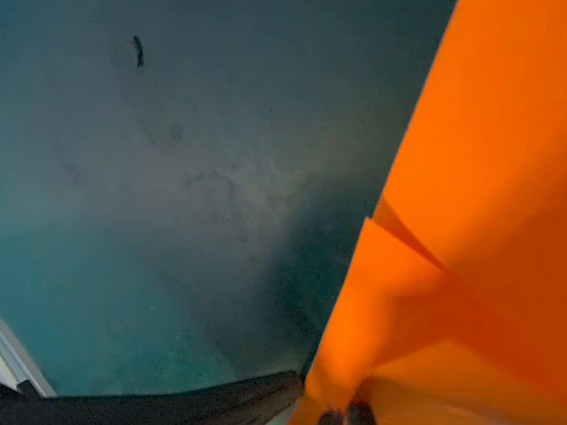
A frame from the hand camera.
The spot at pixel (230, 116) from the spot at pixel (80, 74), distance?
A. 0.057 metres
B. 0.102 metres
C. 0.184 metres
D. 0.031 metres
B

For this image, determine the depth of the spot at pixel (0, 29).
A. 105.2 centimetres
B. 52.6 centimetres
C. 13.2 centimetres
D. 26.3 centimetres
D

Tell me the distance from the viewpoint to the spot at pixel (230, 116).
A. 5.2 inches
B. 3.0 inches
A

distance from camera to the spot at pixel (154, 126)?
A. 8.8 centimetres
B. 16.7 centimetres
B

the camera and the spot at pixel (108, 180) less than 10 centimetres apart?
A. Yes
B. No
B

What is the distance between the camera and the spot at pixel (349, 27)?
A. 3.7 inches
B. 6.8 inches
A

